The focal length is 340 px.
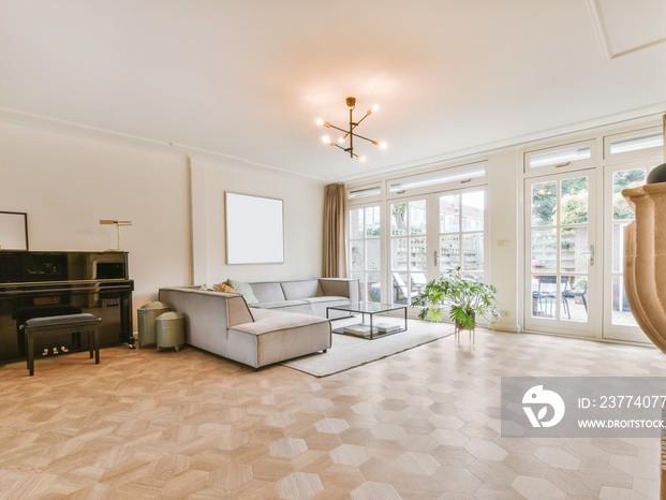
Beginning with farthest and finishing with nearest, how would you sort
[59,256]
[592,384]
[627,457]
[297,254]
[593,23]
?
[297,254] > [59,256] > [592,384] > [593,23] > [627,457]

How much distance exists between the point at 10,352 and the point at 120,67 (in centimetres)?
304

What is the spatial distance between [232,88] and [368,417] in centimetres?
290

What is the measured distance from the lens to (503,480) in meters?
1.61

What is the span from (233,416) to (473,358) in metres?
2.45

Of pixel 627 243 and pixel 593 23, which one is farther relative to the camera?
pixel 593 23

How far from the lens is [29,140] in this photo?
3813mm

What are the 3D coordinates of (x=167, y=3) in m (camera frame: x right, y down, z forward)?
(-0.99, -1.47, 2.04)

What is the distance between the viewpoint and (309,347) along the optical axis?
3610mm

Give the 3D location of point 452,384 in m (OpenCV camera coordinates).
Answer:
(0.98, 1.11, 2.82)

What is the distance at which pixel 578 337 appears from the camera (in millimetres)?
4360

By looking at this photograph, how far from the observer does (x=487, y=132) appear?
4260 mm

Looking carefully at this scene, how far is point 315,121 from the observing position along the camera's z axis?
383 centimetres

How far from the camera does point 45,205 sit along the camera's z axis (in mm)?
3901

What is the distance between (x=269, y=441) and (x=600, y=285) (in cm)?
433

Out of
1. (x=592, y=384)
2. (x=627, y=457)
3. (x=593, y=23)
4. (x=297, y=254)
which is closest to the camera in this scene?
(x=627, y=457)

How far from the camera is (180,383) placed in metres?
2.90

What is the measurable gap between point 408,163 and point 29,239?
512 cm

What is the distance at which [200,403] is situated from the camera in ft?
8.13

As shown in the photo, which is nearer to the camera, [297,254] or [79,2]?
[79,2]

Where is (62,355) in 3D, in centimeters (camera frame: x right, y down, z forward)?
(-300, 117, 379)

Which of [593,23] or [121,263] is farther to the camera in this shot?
[121,263]

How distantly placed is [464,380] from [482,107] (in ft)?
8.81
